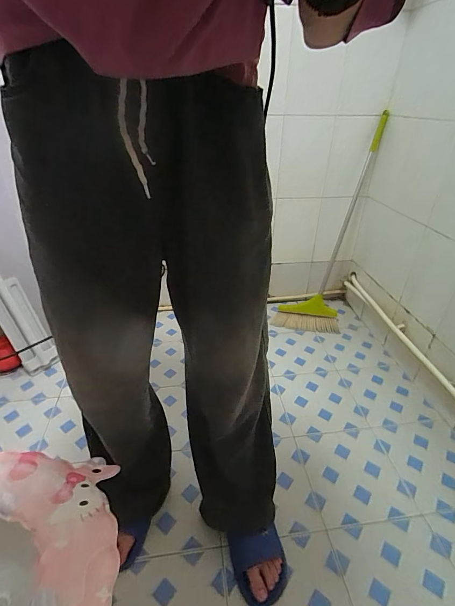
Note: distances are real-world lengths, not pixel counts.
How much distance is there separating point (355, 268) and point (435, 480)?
36.98 inches

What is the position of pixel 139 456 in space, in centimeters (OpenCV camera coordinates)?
(-21.1, 36.9, 76.7)

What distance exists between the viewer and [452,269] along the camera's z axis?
976 millimetres

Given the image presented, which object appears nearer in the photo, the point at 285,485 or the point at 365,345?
the point at 285,485

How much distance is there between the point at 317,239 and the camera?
1.429 m

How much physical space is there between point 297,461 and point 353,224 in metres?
1.093

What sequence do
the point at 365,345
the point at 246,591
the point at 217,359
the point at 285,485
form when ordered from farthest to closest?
the point at 365,345, the point at 285,485, the point at 246,591, the point at 217,359

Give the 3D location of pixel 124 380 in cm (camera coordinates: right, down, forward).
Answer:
(-18.6, 14.0, 57.7)

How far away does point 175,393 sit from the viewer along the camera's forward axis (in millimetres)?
1159

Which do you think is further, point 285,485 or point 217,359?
point 285,485

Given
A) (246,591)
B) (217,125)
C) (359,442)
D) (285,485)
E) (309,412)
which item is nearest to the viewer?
(217,125)

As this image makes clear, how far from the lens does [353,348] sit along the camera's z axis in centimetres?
131.5

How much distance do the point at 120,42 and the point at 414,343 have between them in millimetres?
1199

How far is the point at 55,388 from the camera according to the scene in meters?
1.140

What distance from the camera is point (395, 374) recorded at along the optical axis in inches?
46.50

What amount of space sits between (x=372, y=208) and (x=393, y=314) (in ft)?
1.519

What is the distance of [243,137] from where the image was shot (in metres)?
0.417

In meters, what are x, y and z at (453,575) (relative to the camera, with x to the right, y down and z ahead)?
(0.491, 0.593, 0.693)

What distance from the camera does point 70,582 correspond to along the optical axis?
0.356 meters

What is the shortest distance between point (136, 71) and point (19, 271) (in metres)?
1.043

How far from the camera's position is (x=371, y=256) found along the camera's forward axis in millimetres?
1417

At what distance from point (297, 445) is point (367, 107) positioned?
122.8 cm
